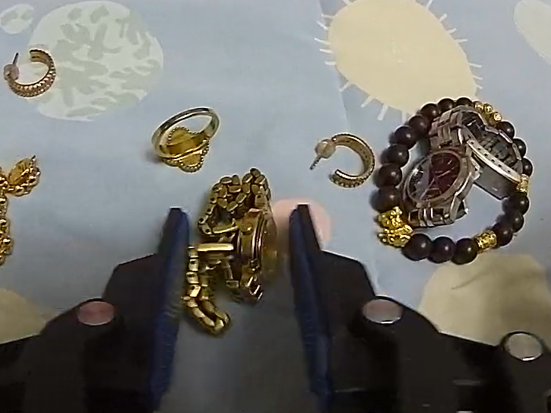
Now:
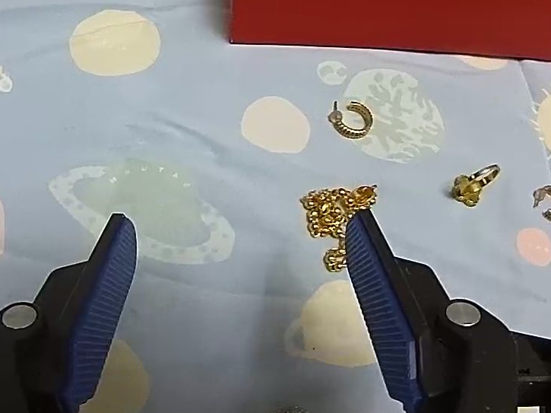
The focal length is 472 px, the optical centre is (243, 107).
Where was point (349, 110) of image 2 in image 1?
[31, 61]
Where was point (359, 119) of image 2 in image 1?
[41, 70]
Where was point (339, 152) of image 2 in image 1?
[8, 116]
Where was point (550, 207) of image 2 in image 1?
[345, 165]
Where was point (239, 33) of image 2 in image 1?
out of view
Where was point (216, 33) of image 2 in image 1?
out of view
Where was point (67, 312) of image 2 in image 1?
on the gripper
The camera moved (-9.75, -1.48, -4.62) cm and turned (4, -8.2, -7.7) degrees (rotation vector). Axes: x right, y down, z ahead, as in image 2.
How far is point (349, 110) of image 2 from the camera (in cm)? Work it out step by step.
In image 1: (31, 61)
Lens distortion: too large to triangulate
Estimated depth ≈ 21.0 cm
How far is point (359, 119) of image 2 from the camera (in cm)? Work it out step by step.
In image 1: (41, 70)
Lens distortion: too large to triangulate
Estimated depth ≈ 20.7 cm
